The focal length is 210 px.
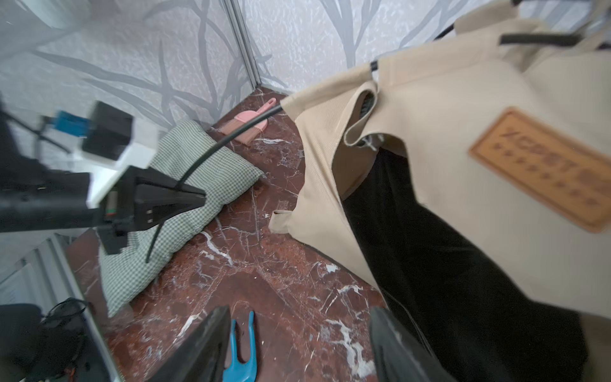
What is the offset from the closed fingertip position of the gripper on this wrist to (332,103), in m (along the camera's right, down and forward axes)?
(0.026, -0.116, 0.074)

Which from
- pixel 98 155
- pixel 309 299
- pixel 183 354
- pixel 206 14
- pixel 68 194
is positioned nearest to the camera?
pixel 183 354

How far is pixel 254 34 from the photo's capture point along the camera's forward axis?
681 millimetres

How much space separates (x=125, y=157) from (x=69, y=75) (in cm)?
50.0

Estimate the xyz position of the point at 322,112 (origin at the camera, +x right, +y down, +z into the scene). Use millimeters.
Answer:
(19, -59, 172)

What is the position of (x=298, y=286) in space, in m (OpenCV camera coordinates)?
(-0.001, 0.157, 0.384)

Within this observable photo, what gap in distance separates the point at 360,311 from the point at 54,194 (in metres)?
0.400

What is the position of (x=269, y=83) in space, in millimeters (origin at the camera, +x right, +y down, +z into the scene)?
(-107, -373, 790)

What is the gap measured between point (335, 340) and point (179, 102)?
70.9 centimetres

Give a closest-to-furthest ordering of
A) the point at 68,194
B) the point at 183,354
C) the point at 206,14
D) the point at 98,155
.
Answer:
the point at 183,354
the point at 98,155
the point at 68,194
the point at 206,14

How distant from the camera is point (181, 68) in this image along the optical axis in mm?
621

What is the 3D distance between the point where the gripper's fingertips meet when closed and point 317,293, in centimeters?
30.0

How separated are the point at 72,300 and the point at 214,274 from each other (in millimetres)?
295

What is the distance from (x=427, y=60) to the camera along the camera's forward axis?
13.3 cm

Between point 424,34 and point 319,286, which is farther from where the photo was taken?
point 424,34

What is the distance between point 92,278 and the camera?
46.4 cm

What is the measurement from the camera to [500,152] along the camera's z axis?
0.100m

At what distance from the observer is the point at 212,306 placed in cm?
38.9

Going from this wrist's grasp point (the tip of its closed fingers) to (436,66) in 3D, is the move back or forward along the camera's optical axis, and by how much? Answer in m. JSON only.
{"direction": "forward", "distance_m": 0.037}

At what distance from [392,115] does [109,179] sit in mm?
241

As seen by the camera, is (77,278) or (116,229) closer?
(116,229)

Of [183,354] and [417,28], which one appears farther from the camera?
[417,28]

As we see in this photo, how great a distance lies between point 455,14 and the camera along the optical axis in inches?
14.75

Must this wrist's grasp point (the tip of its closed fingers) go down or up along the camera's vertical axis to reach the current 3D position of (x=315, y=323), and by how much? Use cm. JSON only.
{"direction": "down", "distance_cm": 14.8}

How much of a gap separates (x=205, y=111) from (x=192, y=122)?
0.366 feet

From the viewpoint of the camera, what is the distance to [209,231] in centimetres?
47.6

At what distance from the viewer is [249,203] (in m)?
0.499
